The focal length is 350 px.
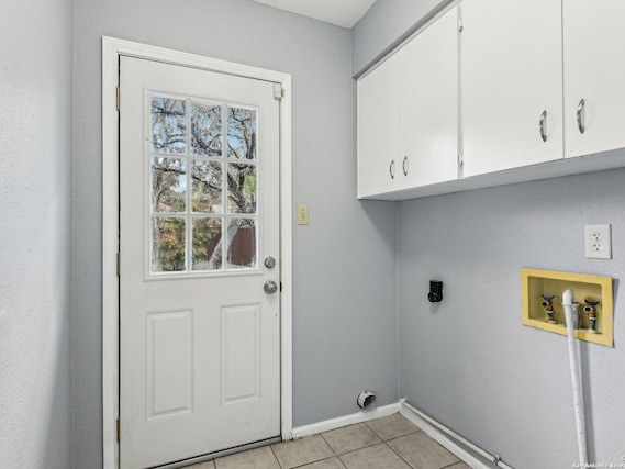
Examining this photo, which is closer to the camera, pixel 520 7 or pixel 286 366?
pixel 520 7

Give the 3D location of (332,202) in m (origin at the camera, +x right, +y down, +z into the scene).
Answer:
(0.12, -0.19, 2.11)

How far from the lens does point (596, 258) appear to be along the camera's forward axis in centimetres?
124

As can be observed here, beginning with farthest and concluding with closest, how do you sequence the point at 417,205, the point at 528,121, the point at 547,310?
the point at 417,205, the point at 547,310, the point at 528,121

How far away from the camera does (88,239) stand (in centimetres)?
159

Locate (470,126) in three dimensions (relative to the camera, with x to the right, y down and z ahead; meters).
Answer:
(0.63, -0.43, 1.36)

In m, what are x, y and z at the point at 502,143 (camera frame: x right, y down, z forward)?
(0.68, -0.33, 1.24)

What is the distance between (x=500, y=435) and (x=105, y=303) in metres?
1.92

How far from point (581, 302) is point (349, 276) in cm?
116

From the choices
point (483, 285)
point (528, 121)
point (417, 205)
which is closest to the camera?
point (528, 121)

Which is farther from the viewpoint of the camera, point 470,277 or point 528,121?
point 470,277

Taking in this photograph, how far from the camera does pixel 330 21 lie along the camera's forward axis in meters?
2.09

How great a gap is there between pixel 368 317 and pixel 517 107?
1.45 meters

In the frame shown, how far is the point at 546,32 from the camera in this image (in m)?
1.08

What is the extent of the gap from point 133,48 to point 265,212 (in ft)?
3.29

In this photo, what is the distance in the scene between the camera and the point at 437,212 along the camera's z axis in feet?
6.42

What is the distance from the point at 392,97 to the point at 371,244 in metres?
0.88

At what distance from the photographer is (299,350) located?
201cm

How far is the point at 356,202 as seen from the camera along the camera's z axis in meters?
2.18

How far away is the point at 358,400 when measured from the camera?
7.00 ft

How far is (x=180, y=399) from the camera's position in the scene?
1.74 metres

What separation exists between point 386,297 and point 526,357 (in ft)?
2.95

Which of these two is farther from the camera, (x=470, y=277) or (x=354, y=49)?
(x=354, y=49)
